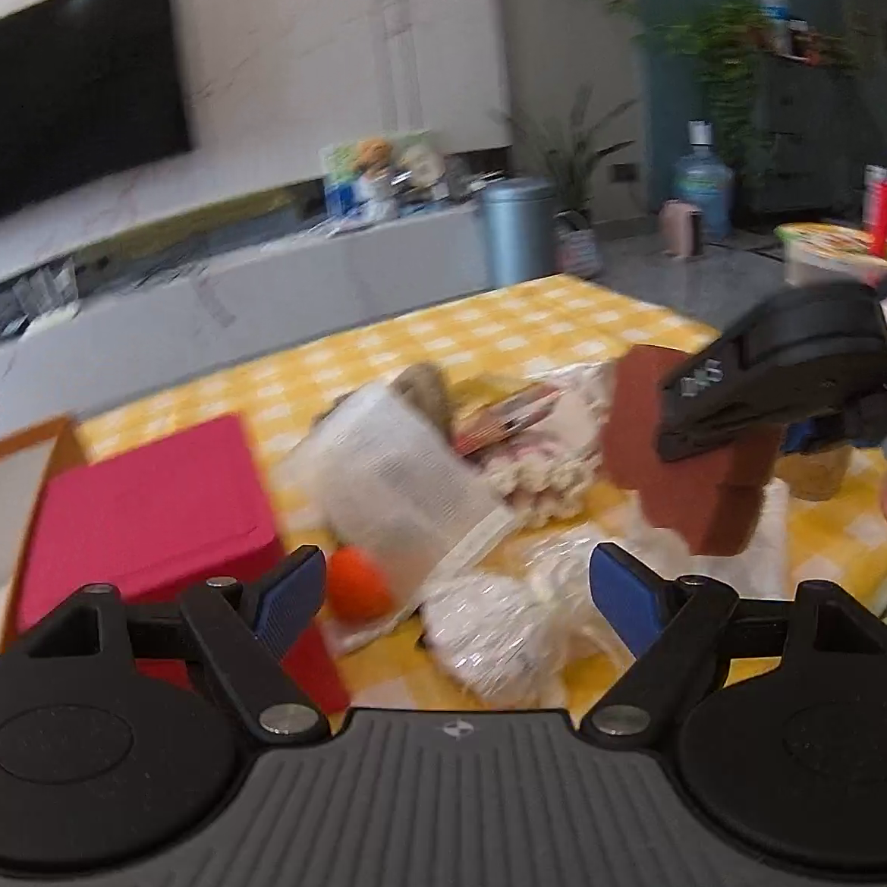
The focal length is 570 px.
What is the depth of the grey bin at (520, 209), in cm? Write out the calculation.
Physical size ≈ 21.3 cm
Opposite edges: (484, 235), (555, 227)
Apparent size = √((555 - 484)² + (235 - 227)²) = 71 px
Depth = focal length × physical size / apparent size = 570 × 21.3 / 71 = 171.0 cm
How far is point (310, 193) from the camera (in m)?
1.683
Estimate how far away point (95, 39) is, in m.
1.076
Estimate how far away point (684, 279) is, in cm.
178.6
